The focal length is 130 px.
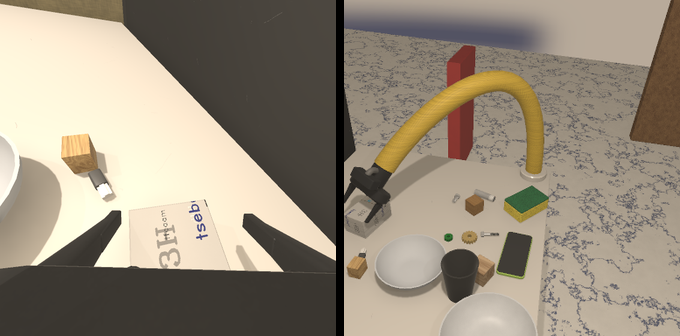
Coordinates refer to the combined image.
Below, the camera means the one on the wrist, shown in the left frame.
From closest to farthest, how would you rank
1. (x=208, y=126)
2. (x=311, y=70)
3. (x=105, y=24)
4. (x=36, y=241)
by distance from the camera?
(x=36, y=241) < (x=311, y=70) < (x=208, y=126) < (x=105, y=24)

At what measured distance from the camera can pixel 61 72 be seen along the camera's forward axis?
11.12 inches

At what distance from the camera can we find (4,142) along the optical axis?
4.87 inches

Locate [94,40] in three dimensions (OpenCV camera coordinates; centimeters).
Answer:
(-25.2, -43.3, 42.9)

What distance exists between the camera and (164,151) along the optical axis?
0.20m

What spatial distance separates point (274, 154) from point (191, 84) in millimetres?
281

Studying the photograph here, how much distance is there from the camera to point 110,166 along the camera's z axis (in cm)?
17.2

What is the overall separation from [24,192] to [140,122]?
181 mm

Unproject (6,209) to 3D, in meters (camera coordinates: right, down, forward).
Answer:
(-0.124, 0.032, 0.097)

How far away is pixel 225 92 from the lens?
0.909 feet

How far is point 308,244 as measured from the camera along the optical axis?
0.519 feet

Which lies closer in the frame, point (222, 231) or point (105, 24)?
point (222, 231)

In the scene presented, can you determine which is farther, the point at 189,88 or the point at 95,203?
the point at 189,88

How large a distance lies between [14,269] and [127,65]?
0.47 meters

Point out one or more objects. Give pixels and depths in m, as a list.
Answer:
- plug (100, 183): 0.143 m
- block (79, 153): 0.137 m

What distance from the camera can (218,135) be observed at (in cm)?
25.2

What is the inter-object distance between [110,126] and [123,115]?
3.9cm

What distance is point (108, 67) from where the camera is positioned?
335 millimetres
